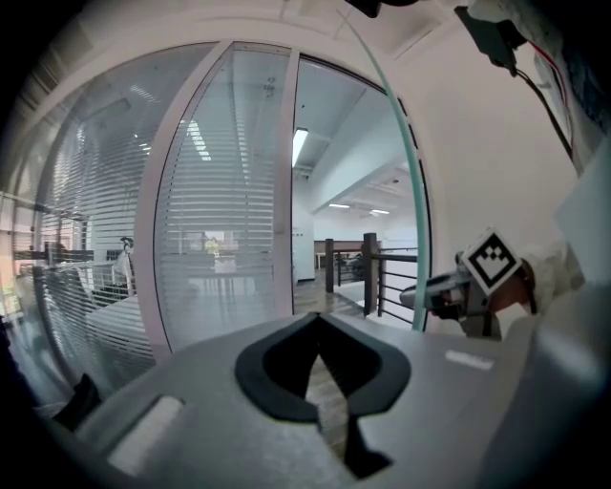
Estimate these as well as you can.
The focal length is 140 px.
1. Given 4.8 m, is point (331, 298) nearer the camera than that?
Yes
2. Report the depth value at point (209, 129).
Approx. 0.35 m
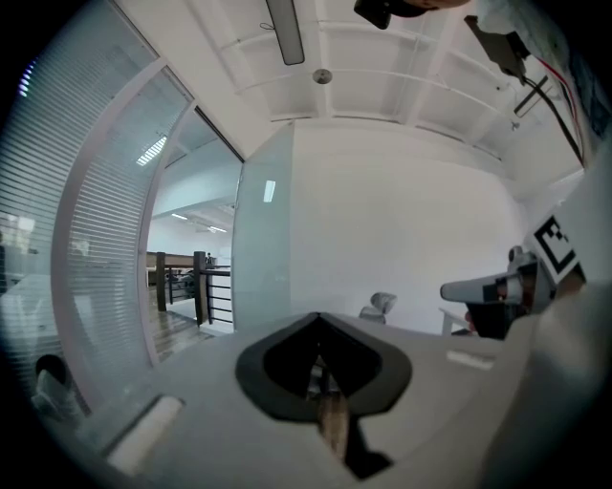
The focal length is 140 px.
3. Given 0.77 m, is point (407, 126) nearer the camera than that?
No
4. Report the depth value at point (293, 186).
Approx. 1.64 m
